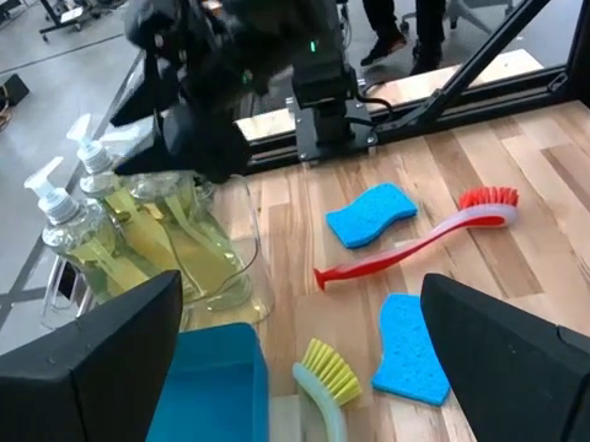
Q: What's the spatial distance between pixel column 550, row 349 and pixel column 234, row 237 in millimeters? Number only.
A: 553
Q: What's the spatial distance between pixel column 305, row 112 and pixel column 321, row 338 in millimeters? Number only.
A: 459
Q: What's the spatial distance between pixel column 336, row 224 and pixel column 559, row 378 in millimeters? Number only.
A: 502
